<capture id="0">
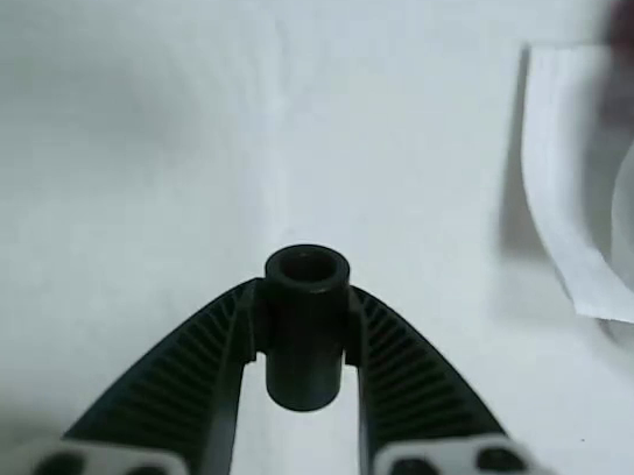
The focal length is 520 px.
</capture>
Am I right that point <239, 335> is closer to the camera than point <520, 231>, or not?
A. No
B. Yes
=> B.
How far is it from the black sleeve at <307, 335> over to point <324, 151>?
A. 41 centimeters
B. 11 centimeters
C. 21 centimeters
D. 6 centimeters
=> B.
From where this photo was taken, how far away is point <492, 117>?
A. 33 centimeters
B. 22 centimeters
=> B.
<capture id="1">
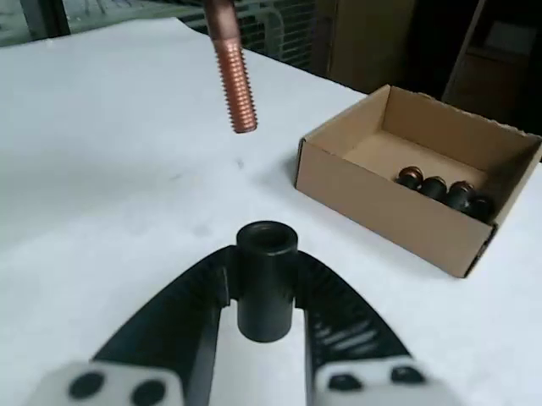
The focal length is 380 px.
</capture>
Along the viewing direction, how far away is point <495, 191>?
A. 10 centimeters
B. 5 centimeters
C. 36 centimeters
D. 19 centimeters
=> C.
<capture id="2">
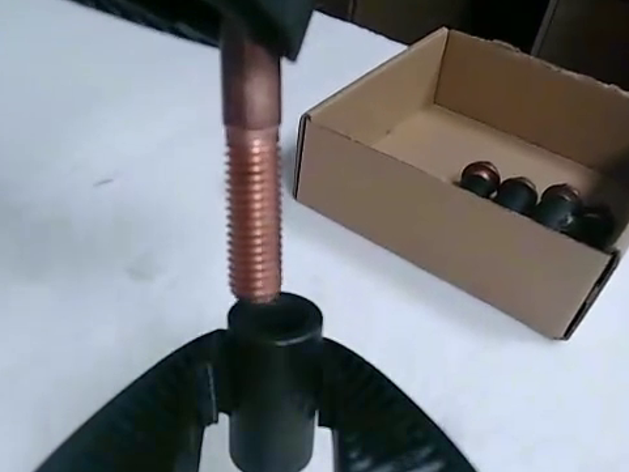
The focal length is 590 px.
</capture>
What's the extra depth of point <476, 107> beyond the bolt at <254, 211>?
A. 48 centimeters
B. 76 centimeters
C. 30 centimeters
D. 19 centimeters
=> C.
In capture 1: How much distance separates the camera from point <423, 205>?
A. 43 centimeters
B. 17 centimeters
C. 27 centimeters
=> C.
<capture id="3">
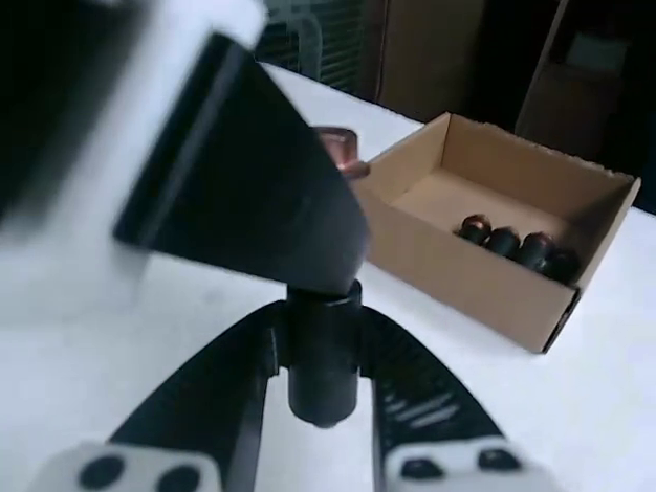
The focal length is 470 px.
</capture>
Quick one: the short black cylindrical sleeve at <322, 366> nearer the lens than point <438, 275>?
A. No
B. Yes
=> B.
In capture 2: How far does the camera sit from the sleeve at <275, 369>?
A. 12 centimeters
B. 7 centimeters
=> A.
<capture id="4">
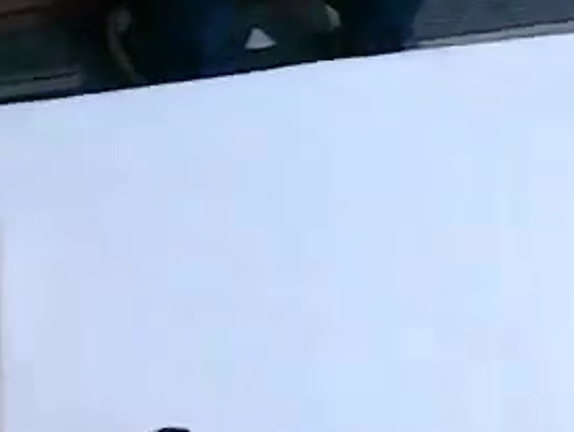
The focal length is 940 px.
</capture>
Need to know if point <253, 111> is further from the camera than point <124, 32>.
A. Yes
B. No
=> B.
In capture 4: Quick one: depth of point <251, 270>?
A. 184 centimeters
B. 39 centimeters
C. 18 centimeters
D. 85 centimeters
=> B.
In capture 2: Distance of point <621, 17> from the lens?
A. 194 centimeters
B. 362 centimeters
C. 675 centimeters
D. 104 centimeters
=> D.
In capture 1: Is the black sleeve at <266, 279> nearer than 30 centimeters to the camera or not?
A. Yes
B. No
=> A.
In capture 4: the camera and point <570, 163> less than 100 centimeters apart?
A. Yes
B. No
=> A.
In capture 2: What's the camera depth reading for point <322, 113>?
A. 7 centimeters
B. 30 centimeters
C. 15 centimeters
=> B.
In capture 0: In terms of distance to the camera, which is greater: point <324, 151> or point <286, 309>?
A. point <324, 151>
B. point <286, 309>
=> A.
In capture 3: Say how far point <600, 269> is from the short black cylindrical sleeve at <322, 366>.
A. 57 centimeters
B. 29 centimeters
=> B.
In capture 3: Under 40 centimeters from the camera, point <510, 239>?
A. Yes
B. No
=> A.
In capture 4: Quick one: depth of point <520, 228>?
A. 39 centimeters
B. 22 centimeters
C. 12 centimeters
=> A.
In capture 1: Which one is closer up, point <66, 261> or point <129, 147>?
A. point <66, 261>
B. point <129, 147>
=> A.
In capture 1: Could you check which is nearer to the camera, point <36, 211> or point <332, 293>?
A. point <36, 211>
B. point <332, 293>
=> B.
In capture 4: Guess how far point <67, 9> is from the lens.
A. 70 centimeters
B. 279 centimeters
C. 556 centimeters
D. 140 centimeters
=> D.
